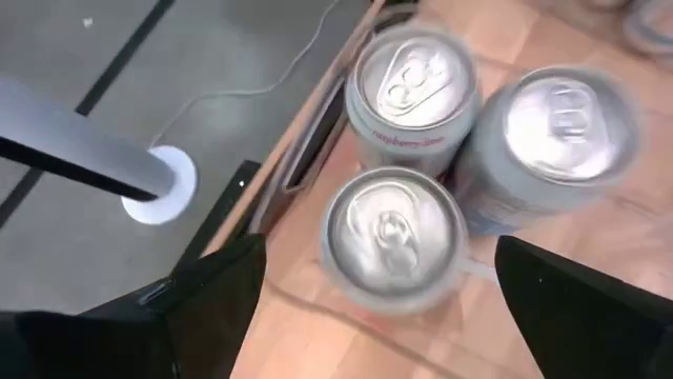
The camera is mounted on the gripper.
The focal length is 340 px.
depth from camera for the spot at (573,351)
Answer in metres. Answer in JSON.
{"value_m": 0.072}

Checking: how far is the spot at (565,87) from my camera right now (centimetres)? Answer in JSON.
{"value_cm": 14.0}

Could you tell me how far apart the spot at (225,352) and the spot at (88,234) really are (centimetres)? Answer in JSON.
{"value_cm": 139.5}

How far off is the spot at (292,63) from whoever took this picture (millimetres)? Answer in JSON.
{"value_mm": 1257}

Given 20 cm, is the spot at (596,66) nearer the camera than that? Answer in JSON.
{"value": false}

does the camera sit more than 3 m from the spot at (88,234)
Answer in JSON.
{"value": false}

